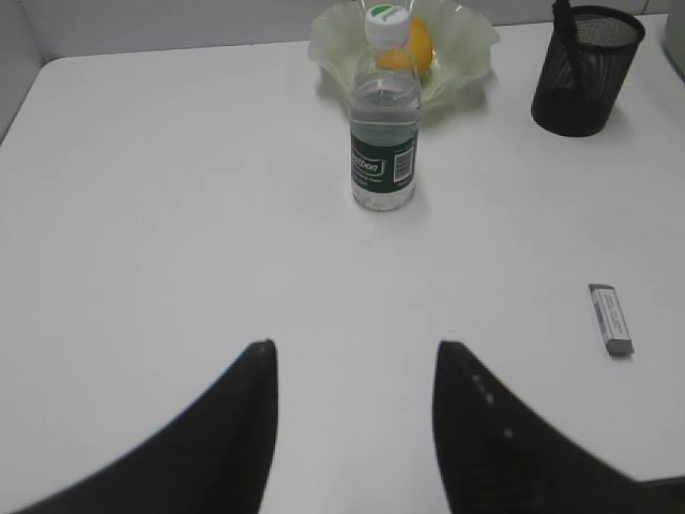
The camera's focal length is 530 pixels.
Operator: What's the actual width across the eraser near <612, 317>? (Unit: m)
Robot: 0.019 metres
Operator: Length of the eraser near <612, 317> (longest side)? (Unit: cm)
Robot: 5.8 centimetres
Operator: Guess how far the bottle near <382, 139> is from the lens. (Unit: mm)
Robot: 421 millimetres
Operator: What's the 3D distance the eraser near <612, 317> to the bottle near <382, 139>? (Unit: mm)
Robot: 219 millimetres
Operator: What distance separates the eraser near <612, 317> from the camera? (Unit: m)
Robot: 0.393 metres
